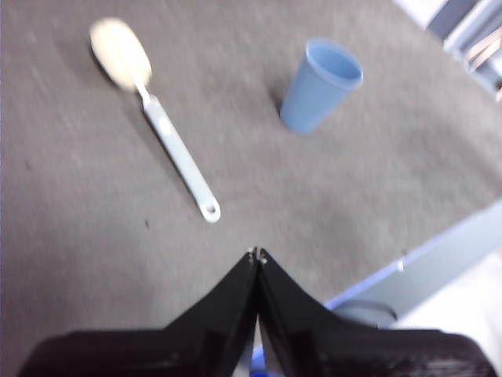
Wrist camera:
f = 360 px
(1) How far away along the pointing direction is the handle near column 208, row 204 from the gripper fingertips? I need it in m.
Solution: About 0.228 m, forward only.
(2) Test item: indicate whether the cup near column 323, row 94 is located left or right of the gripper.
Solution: Right, judging by the image.
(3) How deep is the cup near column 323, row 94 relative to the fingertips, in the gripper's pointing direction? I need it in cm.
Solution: 34.5 cm or so.
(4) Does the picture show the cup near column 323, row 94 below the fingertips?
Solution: No.
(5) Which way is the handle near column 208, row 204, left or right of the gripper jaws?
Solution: It's left for the handle near column 208, row 204.
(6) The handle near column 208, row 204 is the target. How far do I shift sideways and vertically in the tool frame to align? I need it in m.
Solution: It's 0.051 m left and 0.074 m down in the gripper's frame.
